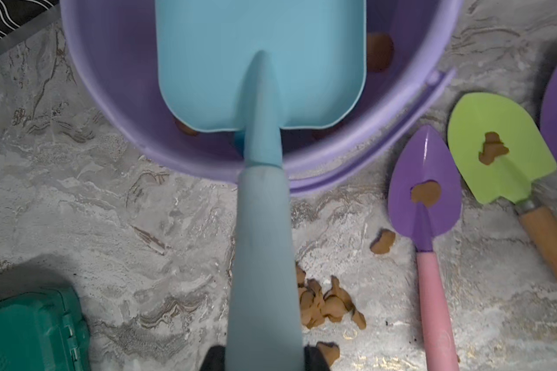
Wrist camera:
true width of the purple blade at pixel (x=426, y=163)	8.1 cm
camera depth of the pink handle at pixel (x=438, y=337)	26.0 cm
